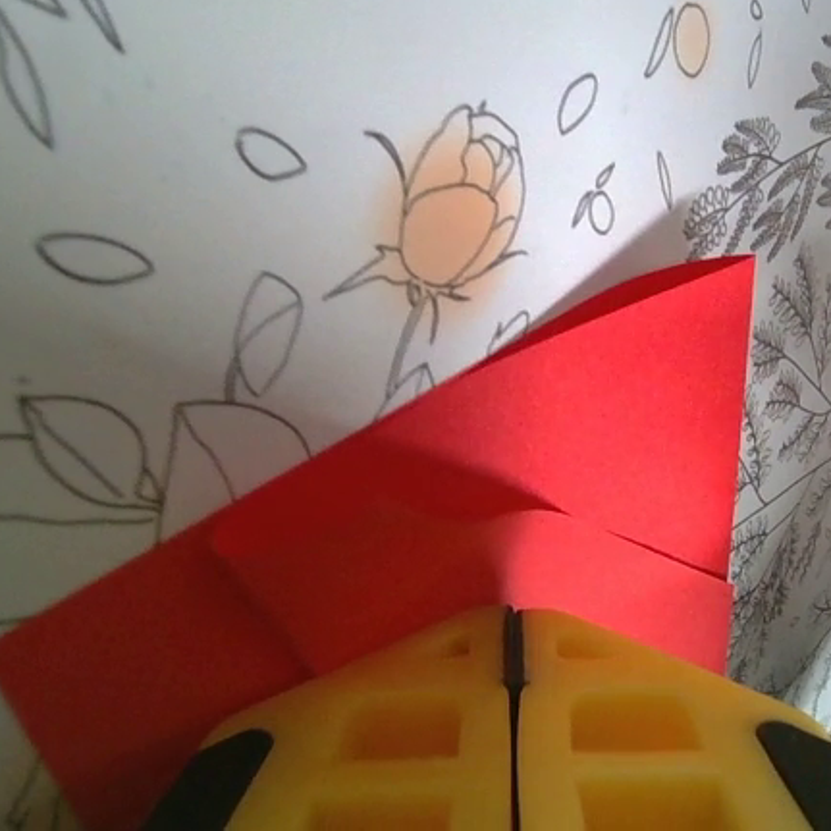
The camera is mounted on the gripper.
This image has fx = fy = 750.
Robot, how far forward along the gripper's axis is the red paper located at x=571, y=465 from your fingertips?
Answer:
Close to 0.012 m.
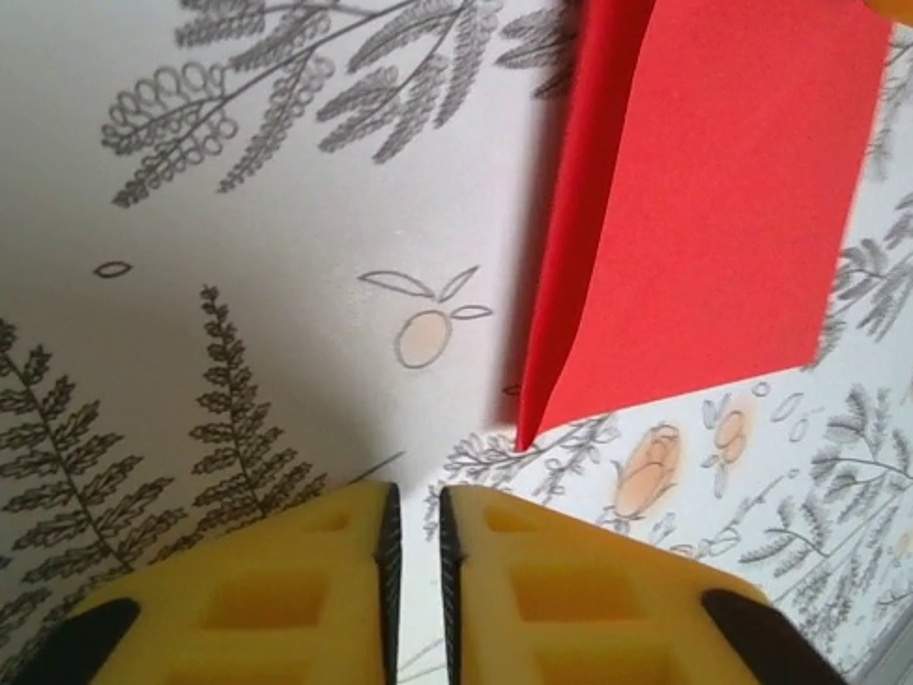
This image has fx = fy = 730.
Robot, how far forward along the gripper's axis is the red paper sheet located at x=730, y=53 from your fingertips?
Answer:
Close to 0.051 m.
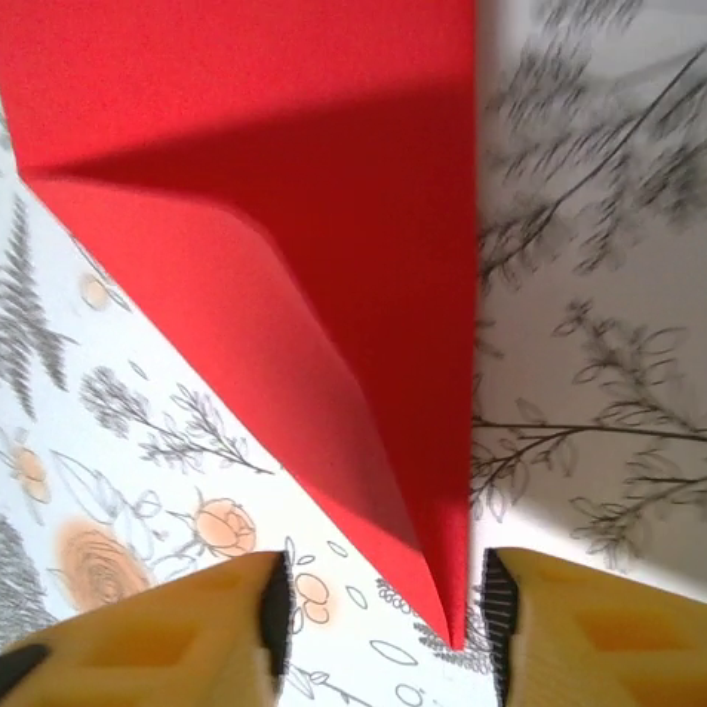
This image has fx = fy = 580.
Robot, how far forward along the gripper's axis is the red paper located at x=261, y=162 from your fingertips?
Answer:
Close to 0.038 m.
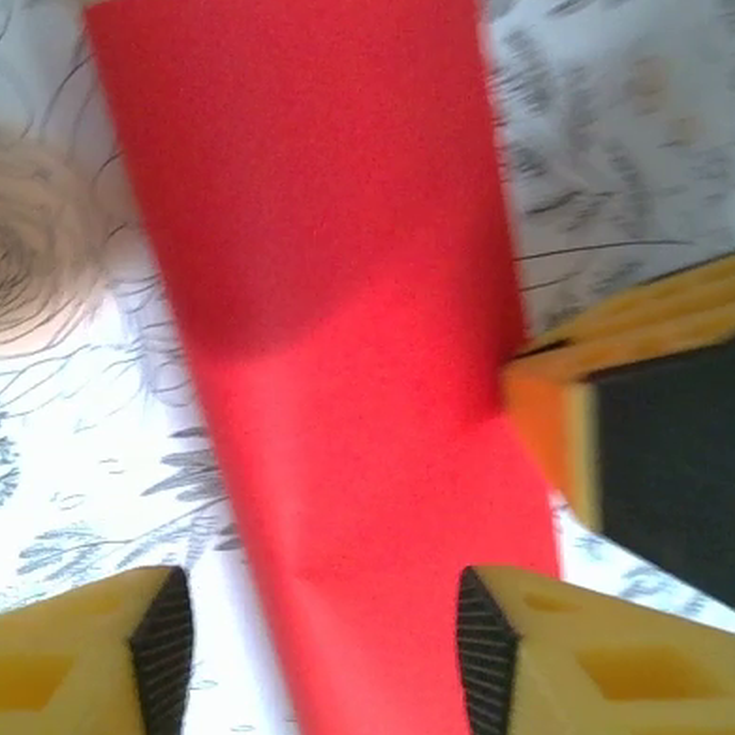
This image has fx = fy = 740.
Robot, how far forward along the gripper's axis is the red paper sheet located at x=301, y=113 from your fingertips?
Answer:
Close to 0.072 m.
